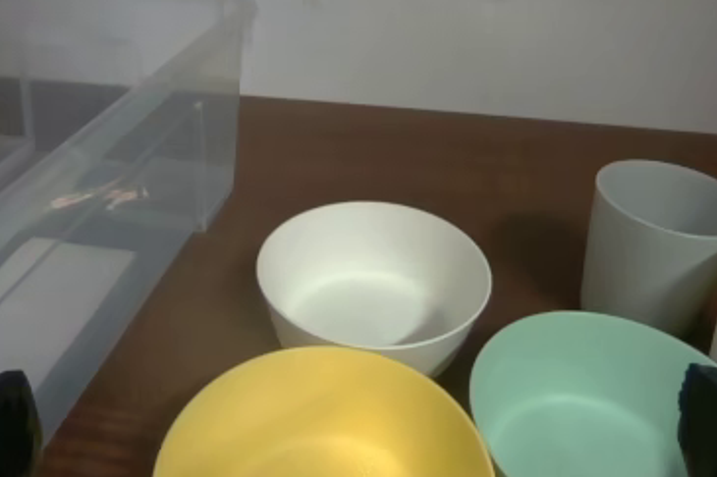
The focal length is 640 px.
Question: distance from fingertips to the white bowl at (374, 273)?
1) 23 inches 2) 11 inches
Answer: 2)

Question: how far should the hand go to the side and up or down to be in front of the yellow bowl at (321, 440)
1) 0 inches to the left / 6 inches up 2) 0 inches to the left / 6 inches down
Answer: 2)

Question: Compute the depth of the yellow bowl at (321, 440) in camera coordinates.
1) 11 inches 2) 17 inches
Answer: 1)

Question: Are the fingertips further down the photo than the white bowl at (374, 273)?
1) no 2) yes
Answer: 2)

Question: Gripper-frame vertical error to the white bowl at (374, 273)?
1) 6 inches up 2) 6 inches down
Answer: 2)

